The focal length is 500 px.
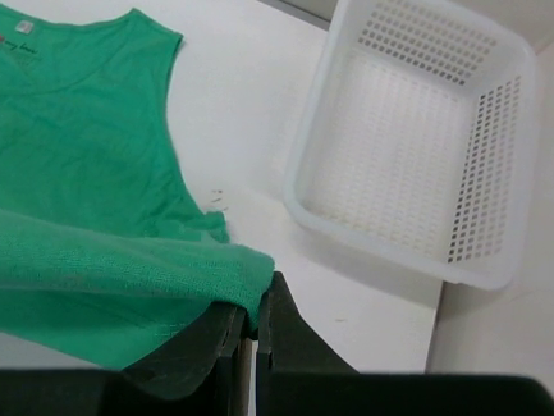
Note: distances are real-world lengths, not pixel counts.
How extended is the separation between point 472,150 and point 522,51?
0.14 metres

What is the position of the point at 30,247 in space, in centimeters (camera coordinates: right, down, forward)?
(-5.9, 0.9, 11.9)

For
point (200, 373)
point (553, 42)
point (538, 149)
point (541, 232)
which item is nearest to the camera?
point (200, 373)

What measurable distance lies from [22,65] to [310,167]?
0.36 meters

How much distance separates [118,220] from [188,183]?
0.09 metres

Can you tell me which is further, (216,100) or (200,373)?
(216,100)

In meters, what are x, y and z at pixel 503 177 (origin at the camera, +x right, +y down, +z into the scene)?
(0.267, -0.036, 0.589)

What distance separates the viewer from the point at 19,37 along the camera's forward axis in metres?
0.59

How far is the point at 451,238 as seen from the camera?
0.62m

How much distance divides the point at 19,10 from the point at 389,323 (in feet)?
1.90

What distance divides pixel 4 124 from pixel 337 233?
381 mm

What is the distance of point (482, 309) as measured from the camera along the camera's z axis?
0.56 metres

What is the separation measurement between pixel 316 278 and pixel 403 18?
356 millimetres

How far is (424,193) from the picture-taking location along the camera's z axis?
64.6 cm

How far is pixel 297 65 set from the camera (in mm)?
676

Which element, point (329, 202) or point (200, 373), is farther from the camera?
point (329, 202)

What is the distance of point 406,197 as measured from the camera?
63.8cm

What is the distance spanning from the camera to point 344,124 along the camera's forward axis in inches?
25.83

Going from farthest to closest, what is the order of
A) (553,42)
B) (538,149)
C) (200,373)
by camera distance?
(553,42) → (538,149) → (200,373)

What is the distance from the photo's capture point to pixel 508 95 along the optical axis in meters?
0.65

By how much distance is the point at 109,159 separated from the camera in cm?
56.5

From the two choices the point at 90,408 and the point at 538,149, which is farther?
the point at 538,149

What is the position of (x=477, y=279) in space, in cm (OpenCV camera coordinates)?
(20.6, 7.4, 51.0)
